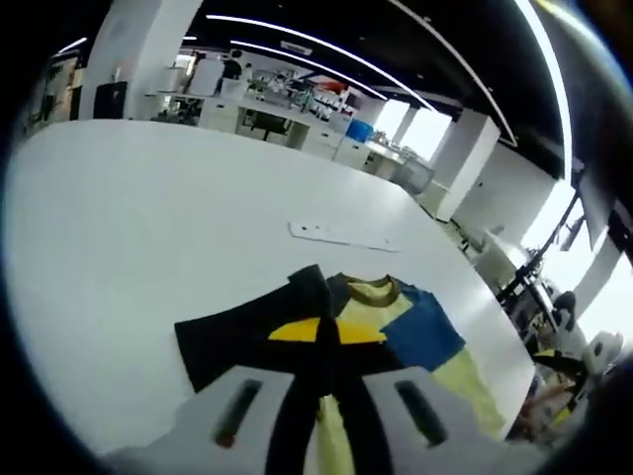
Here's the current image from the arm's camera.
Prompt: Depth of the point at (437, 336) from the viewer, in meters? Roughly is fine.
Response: The camera is 0.31 meters from the point at (437, 336).

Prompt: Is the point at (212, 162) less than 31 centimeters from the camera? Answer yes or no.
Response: no

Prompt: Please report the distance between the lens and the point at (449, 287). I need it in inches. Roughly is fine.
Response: Roughly 19 inches.

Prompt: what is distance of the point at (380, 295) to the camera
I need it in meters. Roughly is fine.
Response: That's 0.35 meters.

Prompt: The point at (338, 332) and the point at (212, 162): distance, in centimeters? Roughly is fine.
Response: Approximately 57 centimeters.

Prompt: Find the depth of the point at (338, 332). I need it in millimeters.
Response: Roughly 97 millimeters from the viewpoint.

